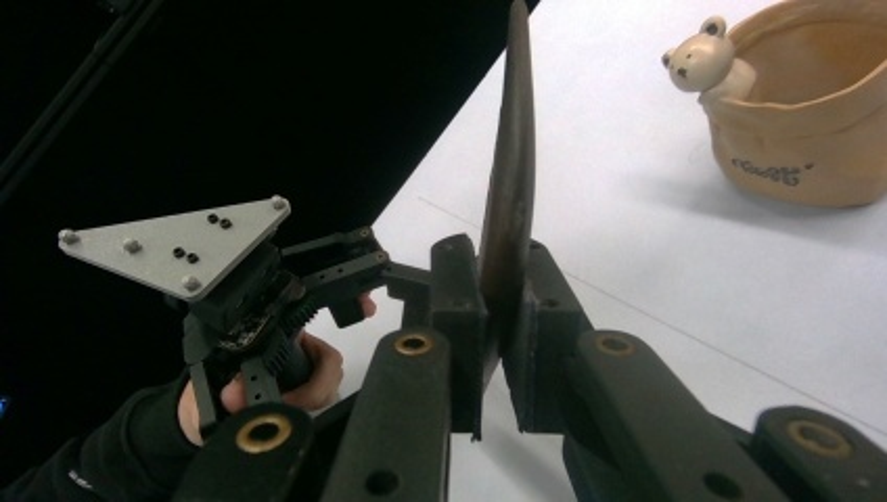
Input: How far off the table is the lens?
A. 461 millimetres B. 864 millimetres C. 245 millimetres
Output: C
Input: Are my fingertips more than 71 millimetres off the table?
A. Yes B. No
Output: A
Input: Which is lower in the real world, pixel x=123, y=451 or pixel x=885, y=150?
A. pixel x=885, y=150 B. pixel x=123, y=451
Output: A
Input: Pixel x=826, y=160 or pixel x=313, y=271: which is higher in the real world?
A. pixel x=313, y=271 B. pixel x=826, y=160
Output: A
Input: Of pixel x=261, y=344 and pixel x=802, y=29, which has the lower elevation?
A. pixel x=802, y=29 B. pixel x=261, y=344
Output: A
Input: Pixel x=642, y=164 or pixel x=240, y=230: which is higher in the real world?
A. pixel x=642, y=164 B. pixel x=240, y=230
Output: B
